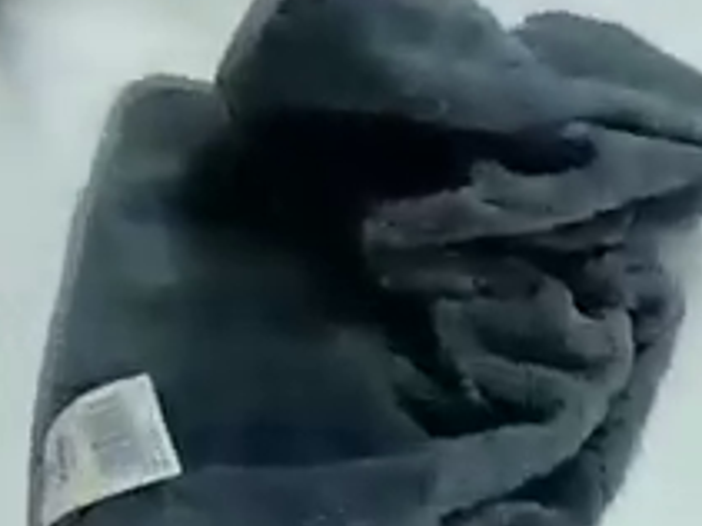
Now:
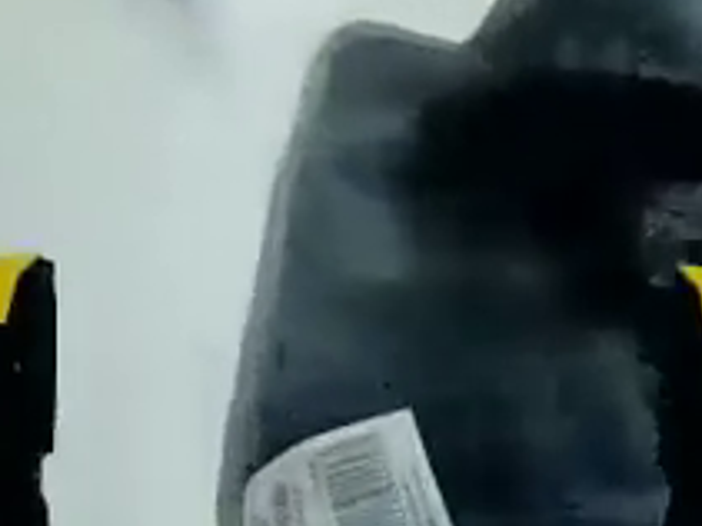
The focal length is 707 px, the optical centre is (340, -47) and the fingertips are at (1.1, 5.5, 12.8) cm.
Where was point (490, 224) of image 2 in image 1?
[253, 241]
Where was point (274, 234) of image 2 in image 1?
[72, 261]
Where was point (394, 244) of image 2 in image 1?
[169, 261]
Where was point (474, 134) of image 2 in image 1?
[241, 168]
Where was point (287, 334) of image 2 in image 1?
[80, 335]
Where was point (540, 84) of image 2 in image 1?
[276, 122]
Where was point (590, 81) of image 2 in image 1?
[312, 117]
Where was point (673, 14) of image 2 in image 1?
[370, 57]
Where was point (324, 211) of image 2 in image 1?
[113, 239]
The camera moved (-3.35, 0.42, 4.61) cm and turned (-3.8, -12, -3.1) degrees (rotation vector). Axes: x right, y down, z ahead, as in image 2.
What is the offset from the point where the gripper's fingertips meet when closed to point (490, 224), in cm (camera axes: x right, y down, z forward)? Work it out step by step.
Same point in image 1: (253, 241)
Lens distortion: too large to triangulate
Depth by eye ≈ 21.3 cm
Right of the camera ≈ 4.9 cm
Down from the camera ≈ 8.8 cm
From the fingertips = (right, down, depth) - fingertips = (4.9, 8.8, 21.3) - (1.1, 5.5, 12.8) = (3.8, 3.3, 8.5) cm
Between the fingers? no
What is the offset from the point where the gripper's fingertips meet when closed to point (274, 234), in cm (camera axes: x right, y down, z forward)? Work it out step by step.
Same point in image 1: (72, 261)
Lens distortion: too large to triangulate
Depth by eye ≈ 21.0 cm
Right of the camera ≈ -2.1 cm
Down from the camera ≈ 8.9 cm
From the fingertips = (right, down, depth) - fingertips = (-2.1, 8.9, 21.0) - (1.1, 5.5, 12.8) = (-3.2, 3.4, 8.2) cm
Between the fingers? no
